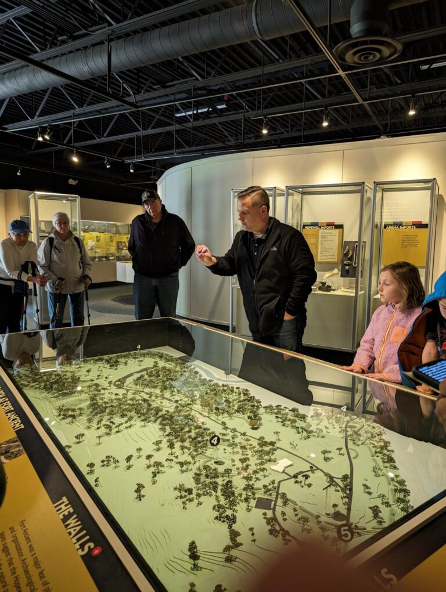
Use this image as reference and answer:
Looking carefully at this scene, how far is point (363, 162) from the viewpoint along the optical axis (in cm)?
562

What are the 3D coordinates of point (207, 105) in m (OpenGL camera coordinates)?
(-0.35, 4.21, -8.84)

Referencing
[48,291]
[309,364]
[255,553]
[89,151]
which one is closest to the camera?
[255,553]

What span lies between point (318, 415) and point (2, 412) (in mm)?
1145

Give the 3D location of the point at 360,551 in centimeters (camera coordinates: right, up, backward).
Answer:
(28, -51, -80)

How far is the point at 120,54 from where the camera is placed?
207 inches

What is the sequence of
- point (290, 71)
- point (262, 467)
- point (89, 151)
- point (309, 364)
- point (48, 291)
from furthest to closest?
1. point (89, 151)
2. point (290, 71)
3. point (48, 291)
4. point (309, 364)
5. point (262, 467)

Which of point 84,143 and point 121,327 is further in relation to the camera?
point 84,143

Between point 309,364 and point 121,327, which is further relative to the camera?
point 121,327

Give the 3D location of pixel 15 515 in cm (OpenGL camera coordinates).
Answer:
(-45, -48, -87)

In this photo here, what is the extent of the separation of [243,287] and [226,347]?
2.41ft

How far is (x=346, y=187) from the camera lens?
555cm

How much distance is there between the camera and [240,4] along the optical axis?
4.87 meters

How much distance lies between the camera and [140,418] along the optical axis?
1537 millimetres

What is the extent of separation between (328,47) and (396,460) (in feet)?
13.9

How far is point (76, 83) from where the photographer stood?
5328mm

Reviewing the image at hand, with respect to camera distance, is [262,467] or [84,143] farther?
[84,143]

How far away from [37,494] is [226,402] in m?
0.86

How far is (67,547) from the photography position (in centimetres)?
79

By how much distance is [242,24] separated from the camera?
4.36m

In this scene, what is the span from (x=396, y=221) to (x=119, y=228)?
1165 centimetres

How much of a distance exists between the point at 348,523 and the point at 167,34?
5452 mm

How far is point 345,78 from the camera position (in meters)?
5.07
